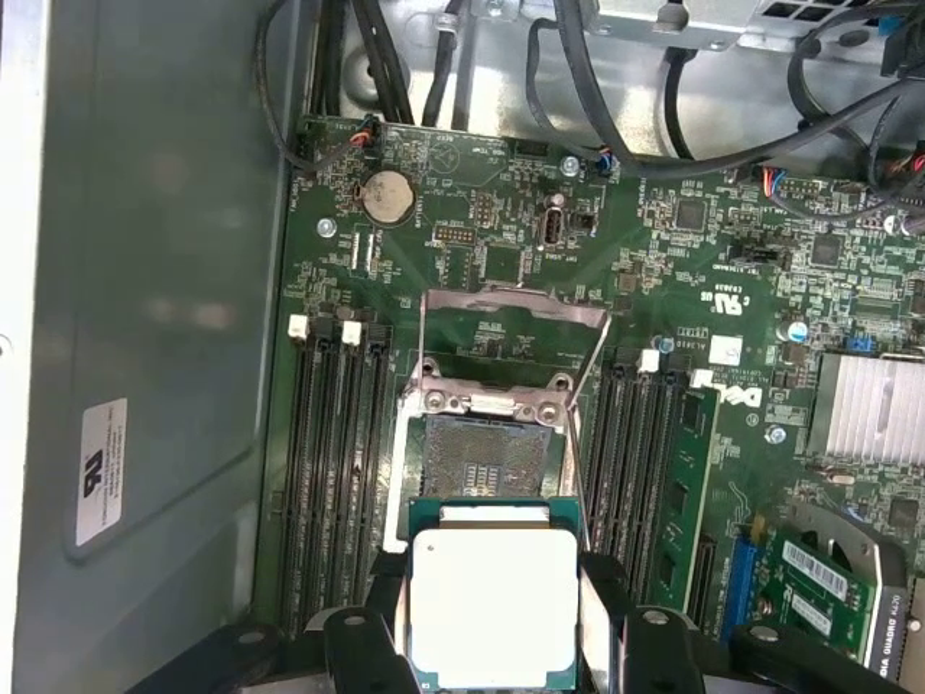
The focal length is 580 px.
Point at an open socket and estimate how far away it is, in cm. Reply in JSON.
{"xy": [477, 453], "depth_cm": 23.6}
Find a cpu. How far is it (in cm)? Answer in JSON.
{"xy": [495, 596], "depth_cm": 14.8}
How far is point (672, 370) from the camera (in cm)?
22.4
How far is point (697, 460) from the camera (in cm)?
21.6
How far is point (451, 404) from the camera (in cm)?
23.3
